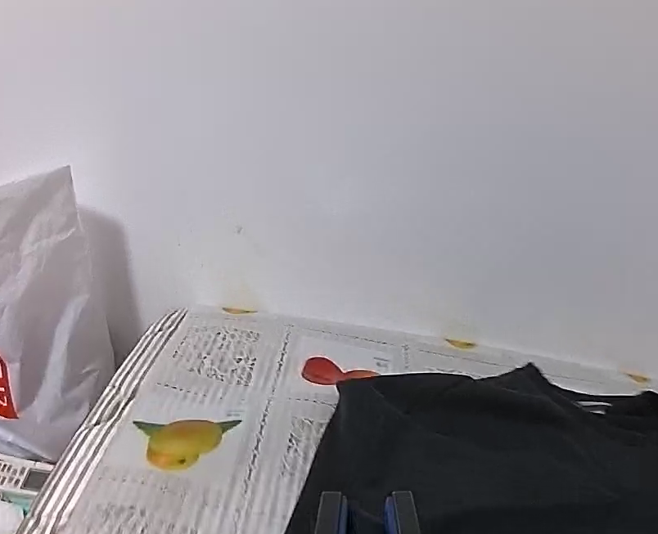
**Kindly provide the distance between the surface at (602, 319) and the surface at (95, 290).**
Around 55.9 cm.

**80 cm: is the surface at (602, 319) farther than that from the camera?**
Nope.

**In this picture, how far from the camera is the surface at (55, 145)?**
Around 48.5 cm.

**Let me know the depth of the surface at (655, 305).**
Around 49.8 cm.

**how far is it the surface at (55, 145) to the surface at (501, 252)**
Around 48.8 cm.

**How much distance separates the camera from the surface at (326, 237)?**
Around 50.5 cm.

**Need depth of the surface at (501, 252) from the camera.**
Around 49.6 cm.

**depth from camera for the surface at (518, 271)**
Around 50.1 cm.

